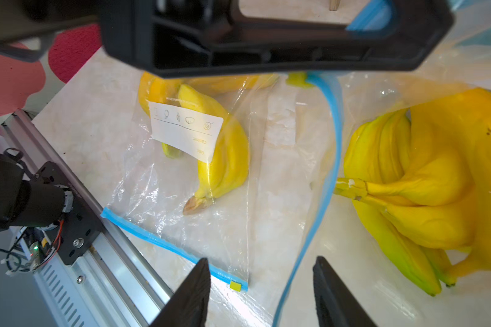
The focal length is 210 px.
(1) Measure the sideways offset of the banana at [222, 175] from the jaws.
Solution: 5.0 cm left
(2) Give the distance from the end effector fingertips to the blue zip strip at [124, 224].
Solution: about 31.5 cm
(3) Please report the distance between the lens and the banana at [222, 175].
Solution: about 26.7 cm
